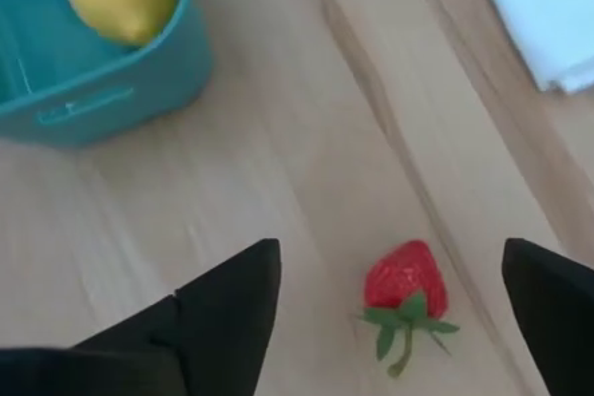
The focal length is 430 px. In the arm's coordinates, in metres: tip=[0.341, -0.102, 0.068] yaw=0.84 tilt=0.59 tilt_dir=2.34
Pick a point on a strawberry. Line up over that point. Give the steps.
Strawberry: at (404, 286)
Going straight down, the gripper lands at: (378, 270)
Offset right in the image: about 0.009 m
Offset up in the image: about -0.005 m
Image right, in the arm's axes = (cos(yaw), sin(yaw)) = (cos(0.84), sin(0.84)) = (0.667, 0.745)
Image up, in the arm's axes = (-sin(yaw), cos(yaw)) = (-0.745, 0.667)
Move = offset right * image right + offset up * image up = 0.009 * (0.667, 0.745) + (-0.005) * (-0.745, 0.667) = (0.010, 0.003) m
New position = tip + move = (0.341, -0.102) + (0.010, 0.003) = (0.351, -0.099) m
Length of the move = sqrt(0.010^2 + 0.003^2) = 0.010 m
Already lined up (within 0.02 m)? 0.010 < 0.02, so yes
